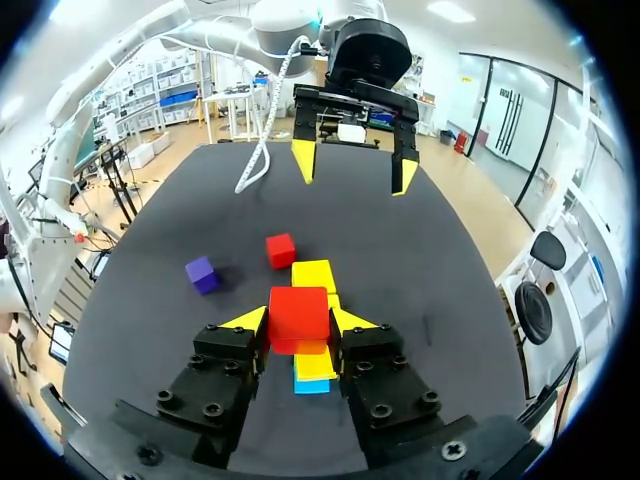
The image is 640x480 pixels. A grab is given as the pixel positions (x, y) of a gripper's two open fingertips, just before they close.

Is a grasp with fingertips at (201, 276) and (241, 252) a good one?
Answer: No

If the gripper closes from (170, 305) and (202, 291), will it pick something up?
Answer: No

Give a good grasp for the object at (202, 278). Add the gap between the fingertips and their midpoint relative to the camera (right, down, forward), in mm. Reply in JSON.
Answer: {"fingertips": [[187, 288], [222, 270]], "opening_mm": 52, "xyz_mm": [-128, 58, 240]}

